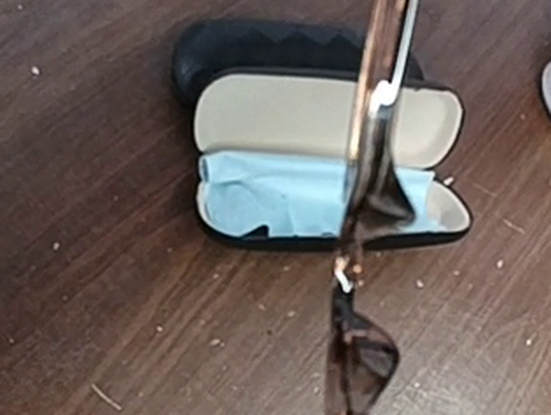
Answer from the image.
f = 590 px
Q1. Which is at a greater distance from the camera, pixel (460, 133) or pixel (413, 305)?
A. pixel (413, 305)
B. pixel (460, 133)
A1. B

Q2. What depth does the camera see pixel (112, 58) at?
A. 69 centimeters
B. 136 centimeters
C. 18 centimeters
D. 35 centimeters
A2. D

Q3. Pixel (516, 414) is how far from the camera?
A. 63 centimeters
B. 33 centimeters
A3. B

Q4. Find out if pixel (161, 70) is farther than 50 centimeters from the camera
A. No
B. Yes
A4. A

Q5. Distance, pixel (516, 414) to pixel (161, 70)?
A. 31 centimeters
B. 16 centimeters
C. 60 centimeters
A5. A

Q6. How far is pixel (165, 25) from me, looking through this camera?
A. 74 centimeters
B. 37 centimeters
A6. B

